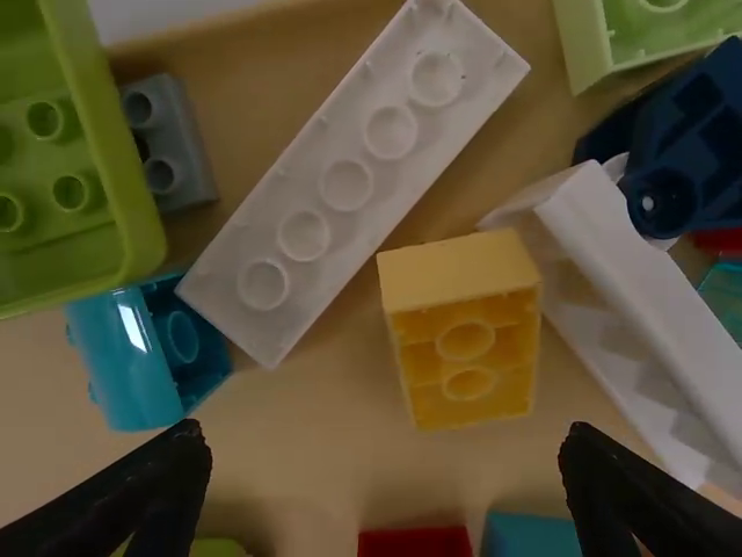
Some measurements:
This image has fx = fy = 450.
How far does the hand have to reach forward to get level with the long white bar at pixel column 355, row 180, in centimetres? 4.0 centimetres
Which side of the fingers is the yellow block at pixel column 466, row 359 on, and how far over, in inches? Right: 0.8 inches
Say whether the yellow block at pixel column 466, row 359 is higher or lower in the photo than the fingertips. Higher
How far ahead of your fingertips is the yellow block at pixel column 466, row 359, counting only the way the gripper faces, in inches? 0.6 inches
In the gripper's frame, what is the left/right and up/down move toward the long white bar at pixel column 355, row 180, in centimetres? Left: 0.7 centimetres and up: 4.7 centimetres
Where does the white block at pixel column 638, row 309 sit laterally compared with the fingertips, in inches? Right: 1.9 inches
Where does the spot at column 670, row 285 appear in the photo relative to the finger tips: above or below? Above
